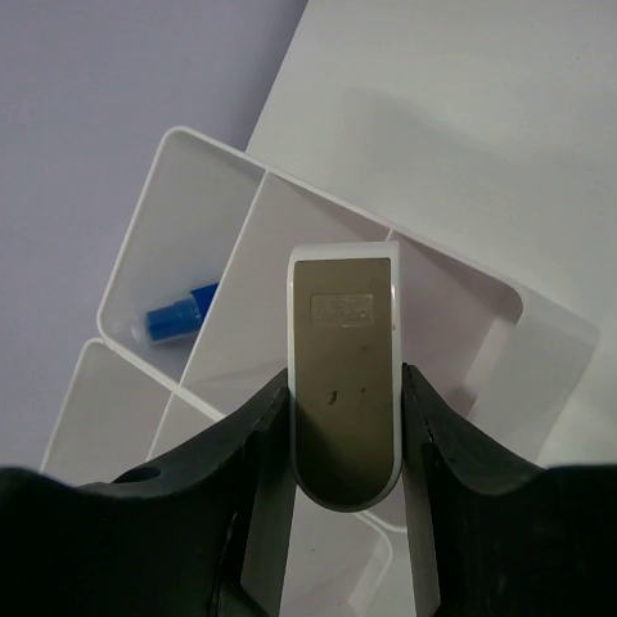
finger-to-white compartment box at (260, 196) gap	3.3 inches.
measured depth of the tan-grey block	4.7 inches.
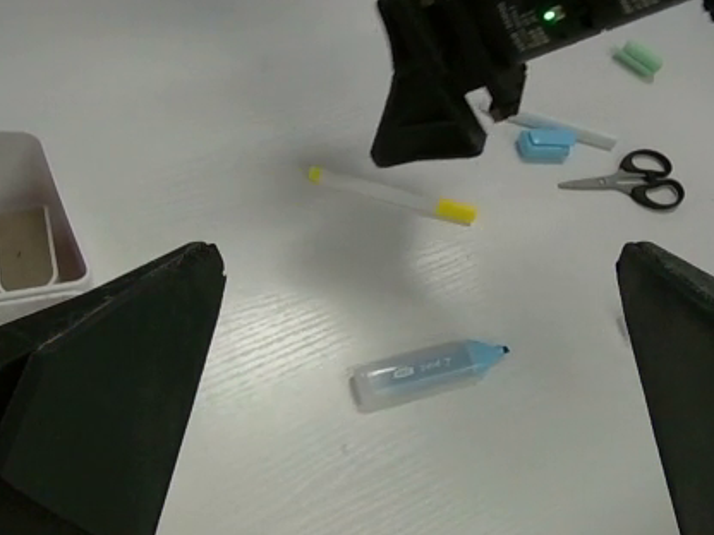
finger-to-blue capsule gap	10.9 inches.
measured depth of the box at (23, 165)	13.8 inches.
